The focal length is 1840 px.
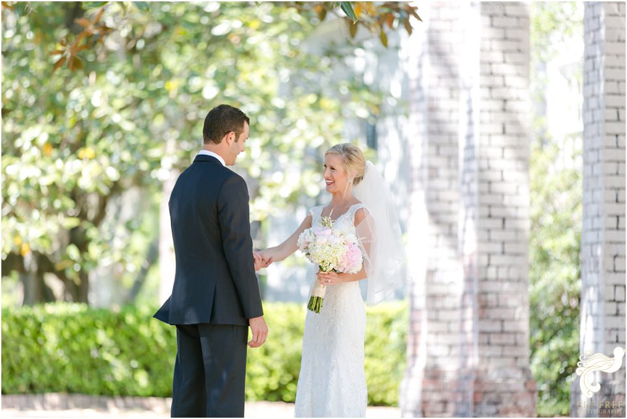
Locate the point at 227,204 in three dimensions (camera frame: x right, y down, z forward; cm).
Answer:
(-49, -3, 1038)

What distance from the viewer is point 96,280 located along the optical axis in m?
61.3

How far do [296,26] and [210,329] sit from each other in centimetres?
1554

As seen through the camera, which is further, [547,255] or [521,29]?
[547,255]

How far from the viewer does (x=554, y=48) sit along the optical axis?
26109mm

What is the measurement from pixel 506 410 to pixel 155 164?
21.7 ft

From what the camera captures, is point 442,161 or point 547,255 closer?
point 442,161

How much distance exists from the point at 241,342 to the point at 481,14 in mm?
8810

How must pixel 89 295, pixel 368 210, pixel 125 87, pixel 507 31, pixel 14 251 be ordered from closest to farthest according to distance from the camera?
1. pixel 368 210
2. pixel 507 31
3. pixel 125 87
4. pixel 14 251
5. pixel 89 295

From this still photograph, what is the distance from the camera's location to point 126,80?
23891 mm

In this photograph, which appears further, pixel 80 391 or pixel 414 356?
pixel 80 391

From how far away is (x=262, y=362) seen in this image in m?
24.6

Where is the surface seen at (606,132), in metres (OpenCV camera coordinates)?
(2.72, -0.72, 17.06)

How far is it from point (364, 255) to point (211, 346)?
2.32 meters

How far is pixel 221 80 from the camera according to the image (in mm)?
22734

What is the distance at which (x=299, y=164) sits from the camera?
984 inches

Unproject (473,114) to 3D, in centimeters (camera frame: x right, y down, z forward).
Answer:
(164, -97, 1873)

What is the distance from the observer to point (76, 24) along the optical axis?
24.6m

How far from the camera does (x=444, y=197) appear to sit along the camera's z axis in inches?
797

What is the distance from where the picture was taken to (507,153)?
61.1 feet

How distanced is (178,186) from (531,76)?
53.4 ft

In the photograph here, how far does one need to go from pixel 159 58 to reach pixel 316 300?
561 inches

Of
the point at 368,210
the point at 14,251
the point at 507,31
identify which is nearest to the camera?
the point at 368,210
